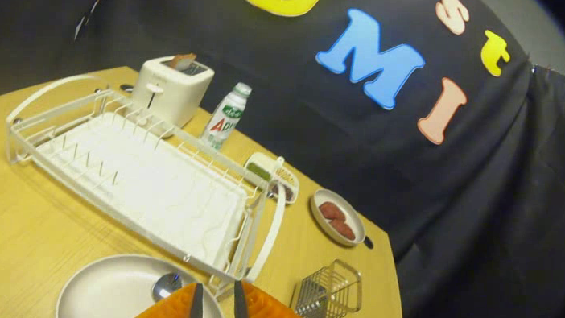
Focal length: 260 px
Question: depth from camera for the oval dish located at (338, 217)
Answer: 67.4 cm

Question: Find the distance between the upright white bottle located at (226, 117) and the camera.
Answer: 53.1 cm

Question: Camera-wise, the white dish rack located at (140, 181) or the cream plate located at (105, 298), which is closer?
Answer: the cream plate

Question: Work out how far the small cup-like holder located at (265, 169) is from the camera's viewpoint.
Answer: 64.3 cm

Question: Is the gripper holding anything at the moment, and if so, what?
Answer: Nothing that can be seen

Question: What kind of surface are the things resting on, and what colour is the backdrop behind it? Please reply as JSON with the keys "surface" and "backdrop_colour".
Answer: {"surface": "light wood-coloured tabletop", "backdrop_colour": "black"}

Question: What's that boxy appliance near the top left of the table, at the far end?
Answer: It's a white toaster with something brown, like bread, sticking out of the top.

